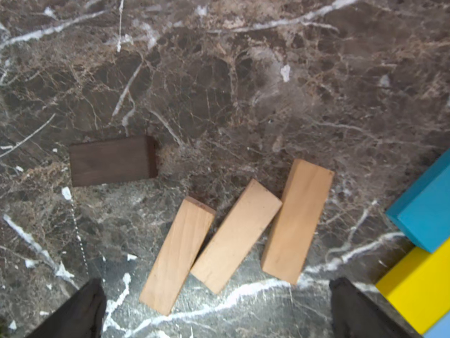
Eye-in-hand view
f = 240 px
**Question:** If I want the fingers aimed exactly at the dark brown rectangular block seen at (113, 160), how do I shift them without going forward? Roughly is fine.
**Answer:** 7 centimeters left, 1 centimeter up

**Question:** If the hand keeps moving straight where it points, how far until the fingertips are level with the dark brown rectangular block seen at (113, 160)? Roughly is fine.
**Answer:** Approx. 9 centimeters

